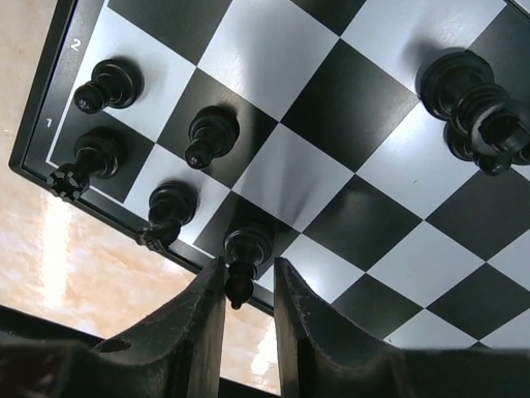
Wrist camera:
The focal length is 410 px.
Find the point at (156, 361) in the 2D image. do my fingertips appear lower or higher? higher
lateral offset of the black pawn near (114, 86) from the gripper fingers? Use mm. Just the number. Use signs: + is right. -41
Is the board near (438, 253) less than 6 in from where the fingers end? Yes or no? yes
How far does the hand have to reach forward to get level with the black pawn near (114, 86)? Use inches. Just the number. 1.1
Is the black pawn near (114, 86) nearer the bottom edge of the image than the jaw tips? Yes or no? no
